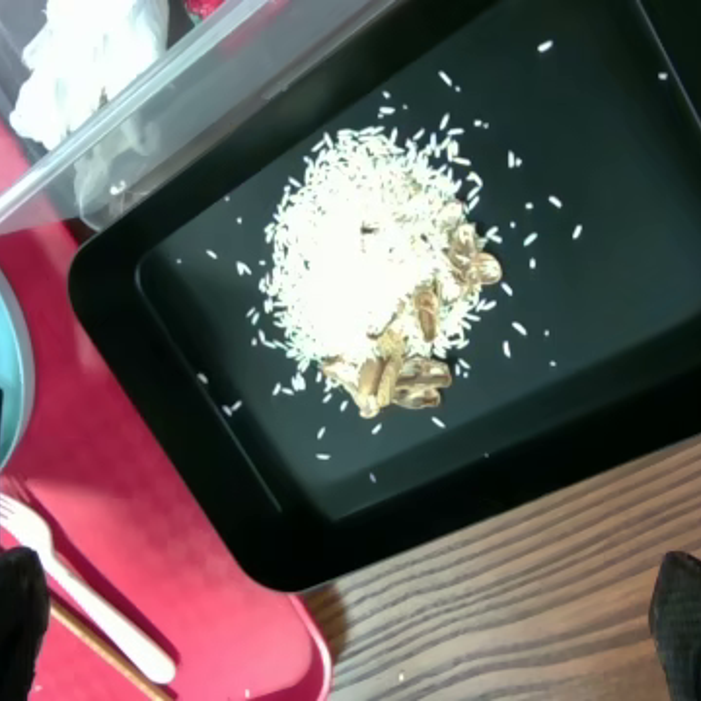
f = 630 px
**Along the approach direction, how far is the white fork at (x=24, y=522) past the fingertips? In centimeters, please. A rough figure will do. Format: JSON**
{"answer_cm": 22}

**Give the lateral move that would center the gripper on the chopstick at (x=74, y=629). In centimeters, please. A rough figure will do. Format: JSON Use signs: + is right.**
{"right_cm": -17}

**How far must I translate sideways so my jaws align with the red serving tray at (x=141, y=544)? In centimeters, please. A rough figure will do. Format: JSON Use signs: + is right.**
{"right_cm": -12}

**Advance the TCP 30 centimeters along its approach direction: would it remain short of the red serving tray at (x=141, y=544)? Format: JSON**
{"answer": false}

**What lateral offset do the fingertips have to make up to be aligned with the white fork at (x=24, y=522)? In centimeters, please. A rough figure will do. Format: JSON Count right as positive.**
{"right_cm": -19}

